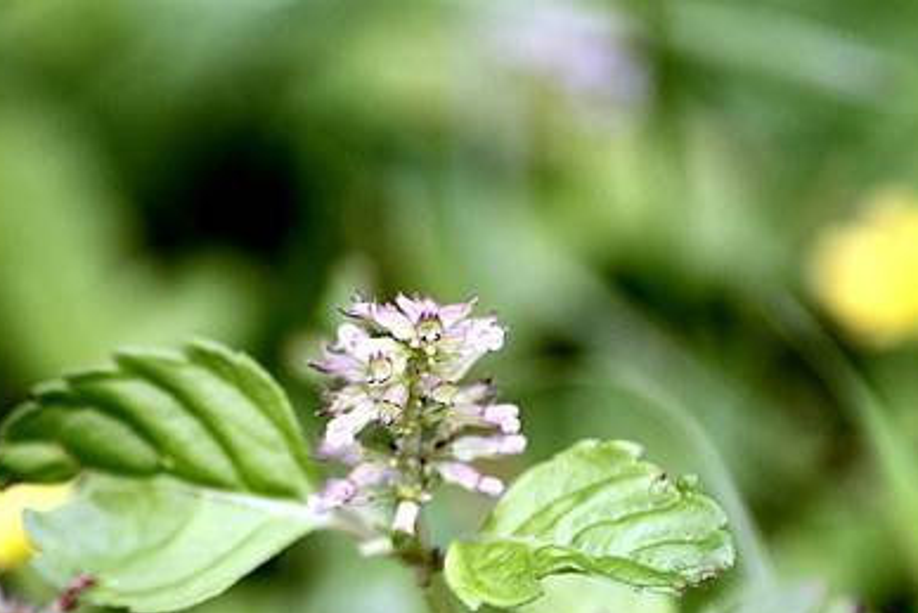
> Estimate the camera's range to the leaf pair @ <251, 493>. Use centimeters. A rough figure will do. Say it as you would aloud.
Twenty-four centimetres.
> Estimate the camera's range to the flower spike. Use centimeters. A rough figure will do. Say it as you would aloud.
Twenty-two centimetres.
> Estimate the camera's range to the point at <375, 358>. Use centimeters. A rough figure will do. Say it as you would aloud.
Twenty-two centimetres.
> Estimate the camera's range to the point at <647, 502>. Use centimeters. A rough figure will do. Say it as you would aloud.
Twenty-two centimetres.
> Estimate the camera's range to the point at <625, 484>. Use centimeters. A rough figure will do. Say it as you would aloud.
Twenty-two centimetres.
